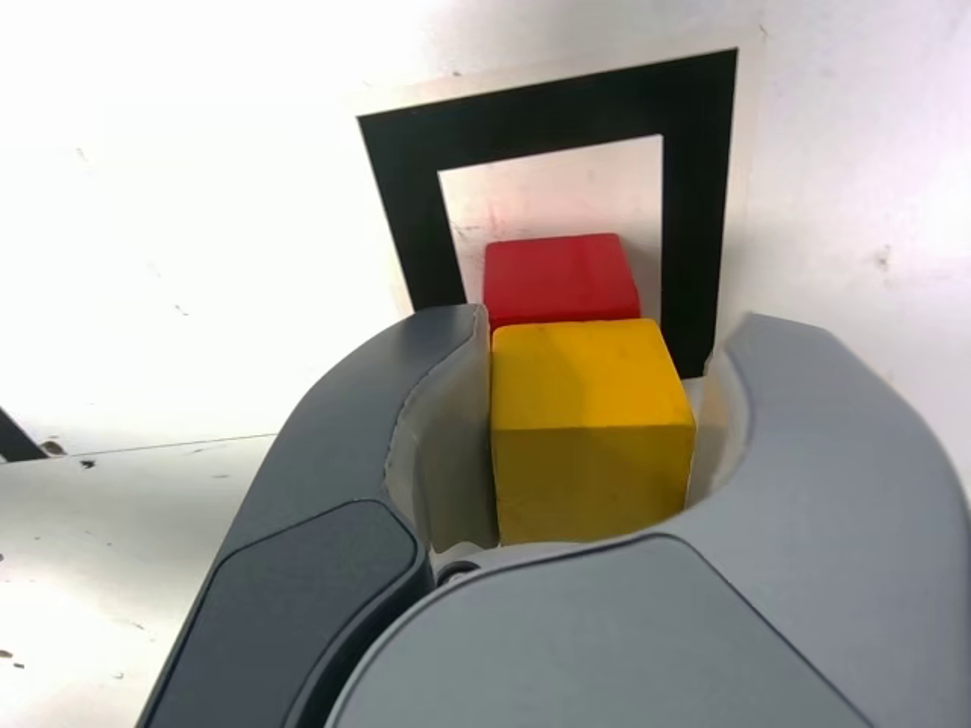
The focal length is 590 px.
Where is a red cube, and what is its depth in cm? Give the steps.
Position in the image: (543, 279)
Edges: (484, 286), (629, 274)
Apparent size = sqrt((629 - 484)**2 + (286 - 274)**2) = 145 px
True size ~ 3.8 cm
Depth = focal length * true size / apparent size = 590 * 3.8 / 145 = 15.5 cm
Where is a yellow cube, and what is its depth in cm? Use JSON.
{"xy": [568, 481], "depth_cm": 11.7}
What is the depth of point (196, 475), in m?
0.25
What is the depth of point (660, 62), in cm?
14.5
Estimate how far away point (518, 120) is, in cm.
15.5
